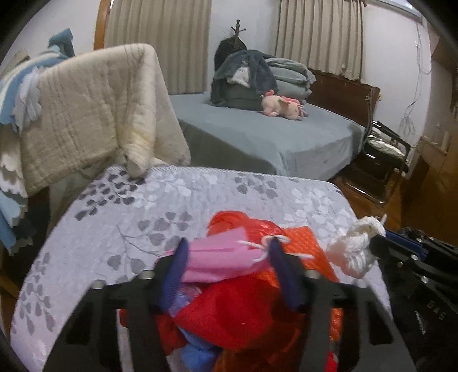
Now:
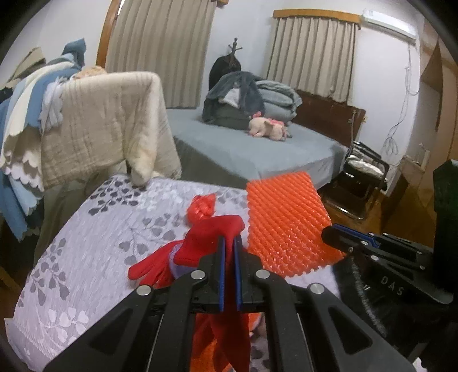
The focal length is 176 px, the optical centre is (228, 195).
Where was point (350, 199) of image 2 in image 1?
[370, 181]
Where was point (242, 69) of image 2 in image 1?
[249, 49]
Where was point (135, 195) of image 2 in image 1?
[131, 189]
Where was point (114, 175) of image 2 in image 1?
[108, 167]
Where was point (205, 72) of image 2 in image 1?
[210, 56]
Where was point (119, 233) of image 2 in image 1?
[108, 244]
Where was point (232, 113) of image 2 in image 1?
[243, 93]
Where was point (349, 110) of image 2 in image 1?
[363, 88]
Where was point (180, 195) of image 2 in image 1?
[188, 185]
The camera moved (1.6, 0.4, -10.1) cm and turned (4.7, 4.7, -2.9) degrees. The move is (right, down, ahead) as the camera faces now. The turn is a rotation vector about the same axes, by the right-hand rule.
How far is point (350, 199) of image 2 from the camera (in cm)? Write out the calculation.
In image 1: (370, 181)
Lens distortion: too large to triangulate
Depth by eye: about 162.6 cm
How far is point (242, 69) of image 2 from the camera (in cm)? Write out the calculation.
In image 1: (249, 49)
Lens distortion: too large to triangulate
Depth by eye: about 256.4 cm
